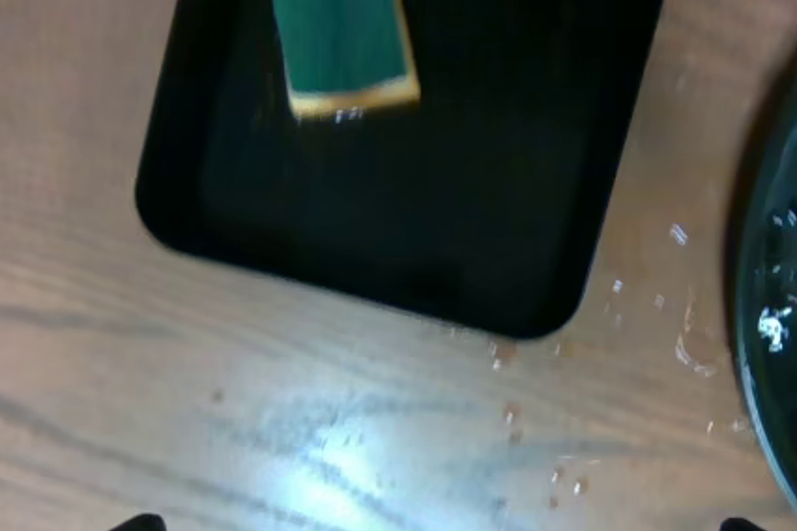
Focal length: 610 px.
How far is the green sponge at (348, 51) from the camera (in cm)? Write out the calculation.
Physical span ≈ 5.4 cm
Edge pixels: (283, 62), (409, 42)
Span in the image = √((409 − 283)² + (62 − 42)²) = 128 px
Depth = focal length × physical span / span in the image = 610 × 5.4 / 128 = 25.7 cm
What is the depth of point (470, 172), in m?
0.28
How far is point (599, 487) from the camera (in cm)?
30.1
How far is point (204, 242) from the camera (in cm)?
28.5
